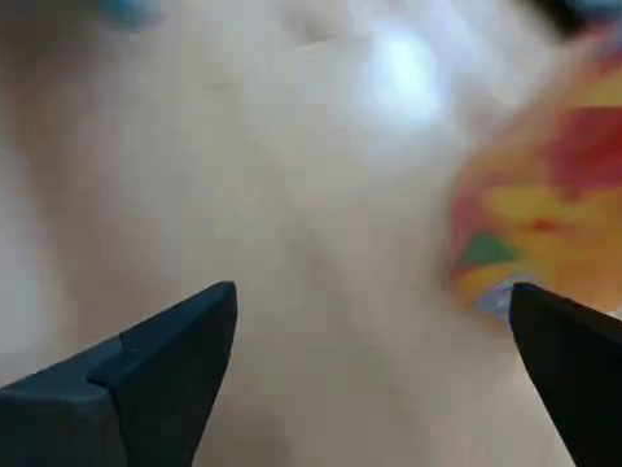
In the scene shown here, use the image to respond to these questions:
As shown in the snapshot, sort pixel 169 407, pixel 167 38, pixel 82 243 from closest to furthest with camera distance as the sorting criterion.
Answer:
pixel 169 407 → pixel 82 243 → pixel 167 38

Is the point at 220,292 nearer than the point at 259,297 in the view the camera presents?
Yes

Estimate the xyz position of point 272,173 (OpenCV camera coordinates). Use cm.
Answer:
(-1.6, -2.6, 18.4)

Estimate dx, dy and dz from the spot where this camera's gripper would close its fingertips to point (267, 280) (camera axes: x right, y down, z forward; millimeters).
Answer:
(-36, -1, 54)

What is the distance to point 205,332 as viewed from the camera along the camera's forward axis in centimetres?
8.8

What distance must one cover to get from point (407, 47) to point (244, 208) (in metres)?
0.146

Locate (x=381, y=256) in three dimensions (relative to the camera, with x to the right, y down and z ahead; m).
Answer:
(0.030, 0.010, 0.177)

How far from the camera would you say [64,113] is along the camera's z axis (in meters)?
0.175

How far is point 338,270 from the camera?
17.0cm

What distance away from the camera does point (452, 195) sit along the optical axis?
199 millimetres

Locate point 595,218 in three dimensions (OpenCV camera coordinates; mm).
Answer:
(88, -5, 123)

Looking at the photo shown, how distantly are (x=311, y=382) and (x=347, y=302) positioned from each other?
0.033 metres

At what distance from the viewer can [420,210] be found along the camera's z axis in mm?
192

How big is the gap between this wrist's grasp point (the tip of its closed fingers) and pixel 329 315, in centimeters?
5.6

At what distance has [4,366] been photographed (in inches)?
5.24

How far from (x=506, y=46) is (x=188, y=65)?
200 mm

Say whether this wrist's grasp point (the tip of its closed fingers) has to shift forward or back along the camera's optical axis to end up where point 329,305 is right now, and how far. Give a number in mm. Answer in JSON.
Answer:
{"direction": "forward", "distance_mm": 55}

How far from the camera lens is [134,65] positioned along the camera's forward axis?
0.193 m

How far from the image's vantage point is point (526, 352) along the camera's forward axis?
9.5 cm

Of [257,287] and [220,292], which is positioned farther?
[257,287]

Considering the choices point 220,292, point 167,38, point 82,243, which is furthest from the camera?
point 167,38

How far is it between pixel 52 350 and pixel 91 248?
0.117 feet

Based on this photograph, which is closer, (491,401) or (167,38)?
(491,401)

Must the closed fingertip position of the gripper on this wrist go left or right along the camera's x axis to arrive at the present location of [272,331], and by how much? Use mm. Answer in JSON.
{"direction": "left", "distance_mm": 33}

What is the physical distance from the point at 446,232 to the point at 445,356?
0.056 meters

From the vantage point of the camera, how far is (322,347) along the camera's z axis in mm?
155

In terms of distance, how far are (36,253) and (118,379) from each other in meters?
0.108
